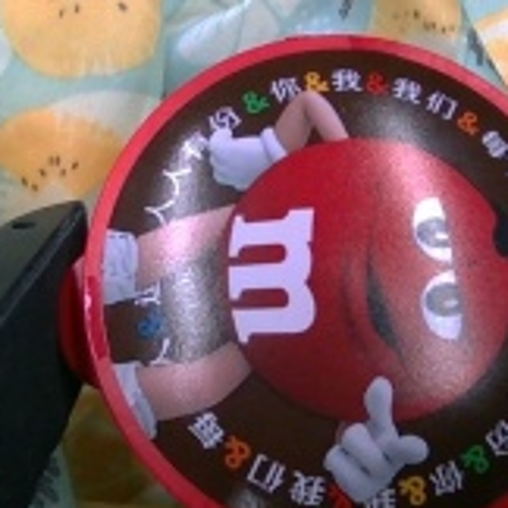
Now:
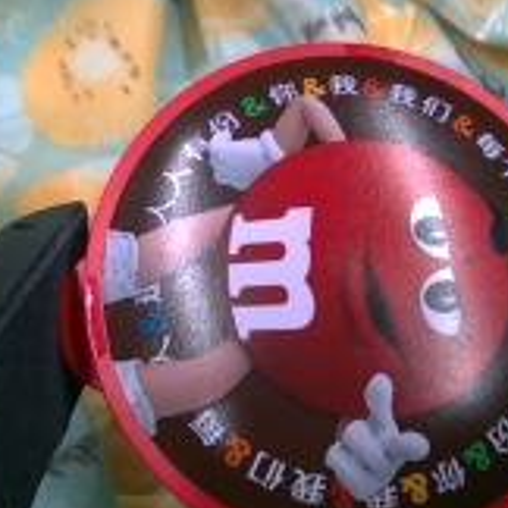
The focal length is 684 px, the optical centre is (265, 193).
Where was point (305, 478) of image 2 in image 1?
moved
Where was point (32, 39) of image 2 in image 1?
out of view
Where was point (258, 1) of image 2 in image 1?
out of view
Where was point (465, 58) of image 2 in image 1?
out of view
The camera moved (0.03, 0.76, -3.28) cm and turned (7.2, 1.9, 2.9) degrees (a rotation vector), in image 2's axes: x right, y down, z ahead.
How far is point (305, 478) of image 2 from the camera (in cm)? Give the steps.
In image 1: it moved, so can't triangulate
Estimated depth: about 7.7 cm
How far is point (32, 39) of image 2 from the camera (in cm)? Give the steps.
In image 1: out of view, so can't triangulate
Estimated depth: about 18.7 cm
